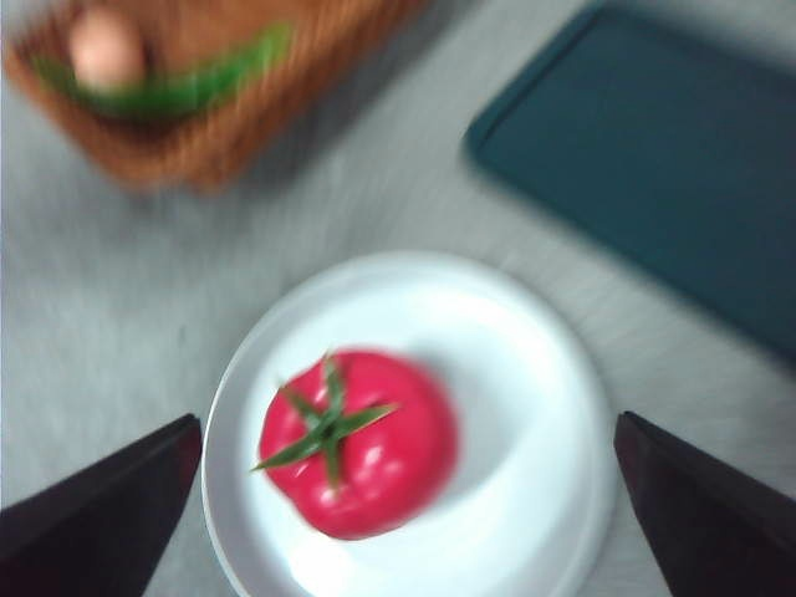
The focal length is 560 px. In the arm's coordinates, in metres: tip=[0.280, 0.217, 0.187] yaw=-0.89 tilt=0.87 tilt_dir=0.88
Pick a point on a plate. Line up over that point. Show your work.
Plate: pixel (518, 522)
Spot straight below the gripper: (482, 511)
Gap right in the picture ≈ 0.015 m
Gap up in the picture ≈ -0.004 m
Picture right, in the arm's axes = (cos(yaw), sin(yaw)) = (cos(-0.89), sin(-0.89)) = (0.629, -0.777)
Picture up, in the arm's axes = (-sin(yaw), cos(yaw)) = (0.777, 0.629)
Move = gap right · picture right + gap up · picture up = 0.015 · (0.629, -0.777) + (-0.004) · (0.777, 0.629) = (0.006, -0.014) m
Target = tip + move = (0.280, 0.217) + (0.006, -0.014) = (0.286, 0.203) m
Distance to move = √(0.006² + (-0.014)²) = 0.015 m
Lined up already (within 0.02 m)? 0.015 < 0.02, so yes
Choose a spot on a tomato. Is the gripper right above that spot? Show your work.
Tomato: pixel (357, 440)
Spot straight below the gripper: (482, 511)
Gap right in the picture ≈ -0.040 m
Gap up in the picture ≈ 0.020 m
Picture right, in the arm's axes = (cos(yaw), sin(yaw)) = (cos(-0.89), sin(-0.89)) = (0.629, -0.777)
Picture up, in the arm's axes = (-sin(yaw), cos(yaw)) = (0.777, 0.629)
Move = gap right · picture right + gap up · picture up = -0.040 · (0.629, -0.777) + 0.020 · (0.777, 0.629) = (-0.010, 0.044) m
Target = tip + move = (0.280, 0.217) + (-0.010, 0.044) = (0.270, 0.261) m
Distance to move = √((-0.010)² + 0.044²) = 0.045 m
Lined up (within 0.02 m)? 0.045 ≥ 0.02, so no
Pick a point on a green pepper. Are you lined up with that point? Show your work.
Green pepper: pixel (164, 96)
Spot straight below the gripper: (482, 511)
Gap right in the picture ≈ -0.169 m
Gap up in the picture ≈ 0.227 m
Picture right, in the arm's axes = (cos(yaw), sin(yaw)) = (cos(-0.89), sin(-0.89)) = (0.629, -0.777)
Picture up, in the arm's axes = (-sin(yaw), cos(yaw)) = (0.777, 0.629)
Move = gap right · picture right + gap up · picture up = -0.169 · (0.629, -0.777) + 0.227 · (0.777, 0.629) = (0.070, 0.274) m
Target = tip + move = (0.280, 0.217) + (0.070, 0.274) = (0.350, 0.491) m
Distance to move = √(0.070² + 0.274²) = 0.283 m
Lined up (within 0.02 m)? 0.283 ≥ 0.02, so no
